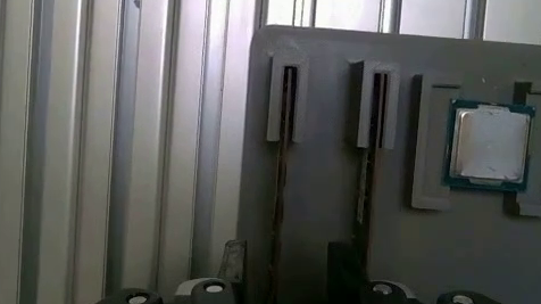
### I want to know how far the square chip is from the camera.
0.188 metres

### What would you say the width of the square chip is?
0.034 metres

